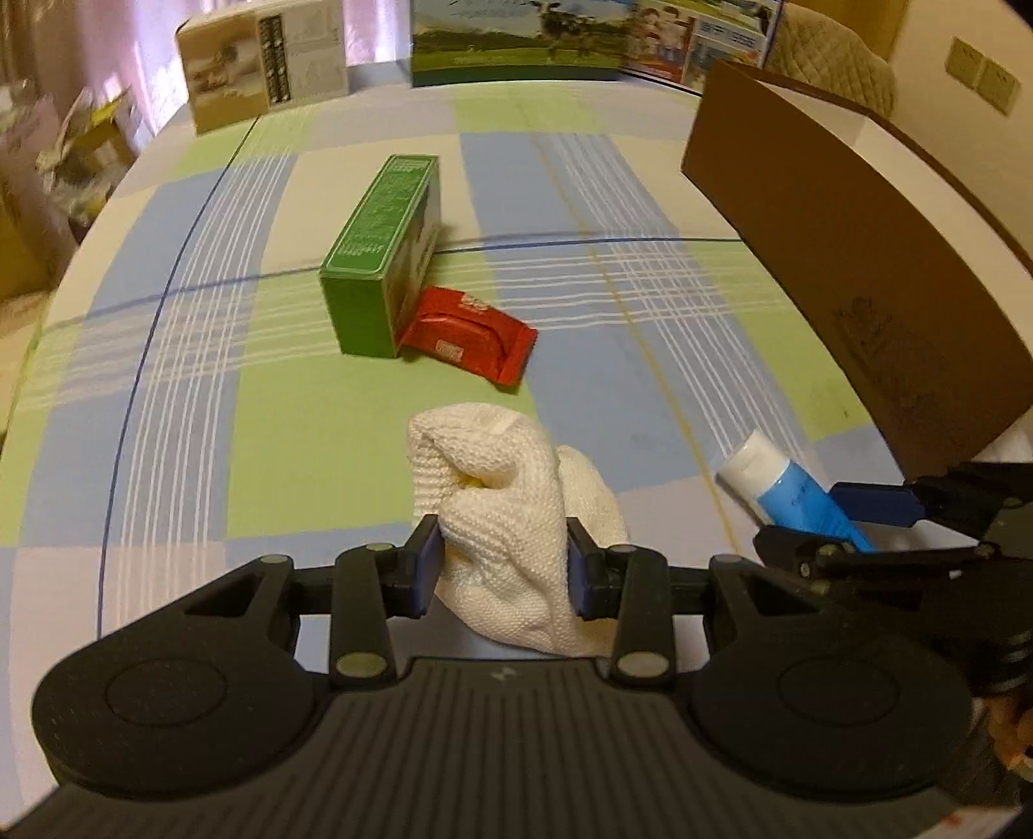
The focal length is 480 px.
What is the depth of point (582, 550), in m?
0.110
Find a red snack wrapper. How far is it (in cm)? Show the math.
Pixel: (470, 336)
Endpoints: (414, 313), (529, 357)
Span in the image = √((529 − 414)² + (357 − 313)²) = 123 px
Physical span ≈ 5.8 cm
Distance = focal length × physical span ÷ span in the image = 480 × 5.8 ÷ 123 = 22.6 cm
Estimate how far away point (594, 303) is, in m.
0.265
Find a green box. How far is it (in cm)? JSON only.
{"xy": [383, 252], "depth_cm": 19.7}
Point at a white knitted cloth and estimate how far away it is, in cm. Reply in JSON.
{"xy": [509, 509], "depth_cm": 13.2}
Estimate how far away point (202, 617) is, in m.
0.062
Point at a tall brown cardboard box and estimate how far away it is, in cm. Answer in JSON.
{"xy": [851, 257], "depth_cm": 22.4}
